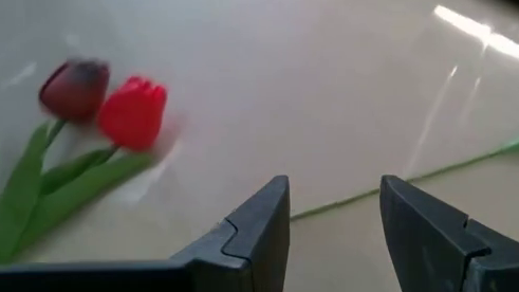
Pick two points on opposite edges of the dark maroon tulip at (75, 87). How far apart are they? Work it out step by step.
Physical span ≈ 4.5 cm
Edges: (60, 119), (89, 59)
Apparent span = √((89 - 60)² + (119 - 59)²) = 67 px
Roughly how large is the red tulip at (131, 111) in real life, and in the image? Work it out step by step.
Physical span ≈ 4.4 cm
Edges: (121, 145), (143, 78)
Apparent span = √((143 - 121)² + (145 - 78)²) = 71 px
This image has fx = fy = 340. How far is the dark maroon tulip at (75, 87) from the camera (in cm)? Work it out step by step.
Depth = focal length × physical span / apparent span = 340 × 4.5 / 67 = 22.8 cm
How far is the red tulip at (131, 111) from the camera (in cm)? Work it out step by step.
Depth = focal length × physical span / apparent span = 340 × 4.4 / 71 = 21.1 cm
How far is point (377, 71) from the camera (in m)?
0.29
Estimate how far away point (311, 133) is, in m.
0.25
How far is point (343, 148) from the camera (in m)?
0.25
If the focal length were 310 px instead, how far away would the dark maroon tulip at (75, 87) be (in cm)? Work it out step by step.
Depth = focal length × physical span / apparent span = 310 × 4.5 / 67 = 20.8 cm
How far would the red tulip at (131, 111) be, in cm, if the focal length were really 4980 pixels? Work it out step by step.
Depth = focal length × physical span / apparent span = 4980 × 4.4 / 71 = 308.6 cm
